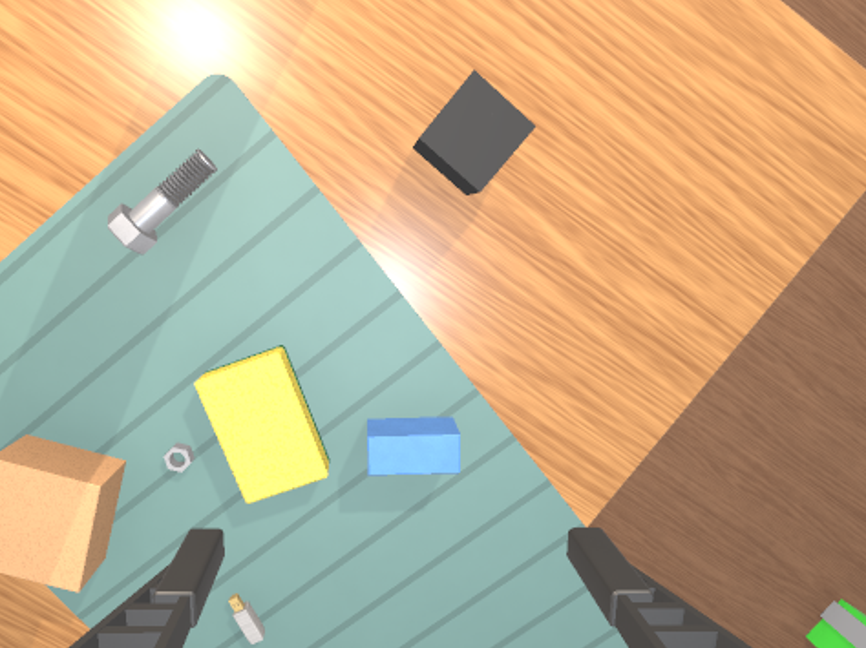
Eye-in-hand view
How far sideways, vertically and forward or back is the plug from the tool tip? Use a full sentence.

My fingers reach the plug once I move 10.4 centimetres left, 23.6 centimetres down and 27.9 centimetres forward.

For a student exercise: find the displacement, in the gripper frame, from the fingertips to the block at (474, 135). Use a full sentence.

I can touch the block at (474, 135) with my fingertips by moving 6.2 centimetres right, 14.2 centimetres up and 23.6 centimetres forward.

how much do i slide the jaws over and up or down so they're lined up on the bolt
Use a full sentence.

To line the gripper up with the bolt, it should move 14.9 centimetres left and 10.0 centimetres up.

